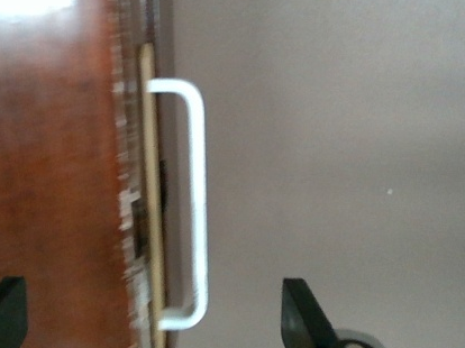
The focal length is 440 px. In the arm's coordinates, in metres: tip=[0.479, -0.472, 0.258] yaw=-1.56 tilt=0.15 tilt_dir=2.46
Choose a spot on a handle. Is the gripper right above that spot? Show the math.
Handle: at (197, 200)
Spot straight below the gripper: (195, 145)
Error right in the picture ≈ 0.010 m
Error up in the picture ≈ -0.001 m
Picture right, in the arm's axes = (cos(yaw), sin(yaw)) = (cos(-1.56), sin(-1.56)) = (0.011, -1.000)
Picture up, in the arm's axes = (-sin(yaw), cos(yaw)) = (1.000, 0.011)
Move = error right * picture right + error up * picture up = 0.010 * (0.011, -1.000) + (-0.001) * (1.000, 0.011) = (-0.001, -0.010) m
Goal = tip + move = (0.479, -0.472) + (-0.001, -0.010) = (0.478, -0.482) m
Distance to move = sqrt((-0.001)^2 + (-0.010)^2) = 0.010 m
Lined up (within 0.02 m)? 0.010 < 0.02, so yes
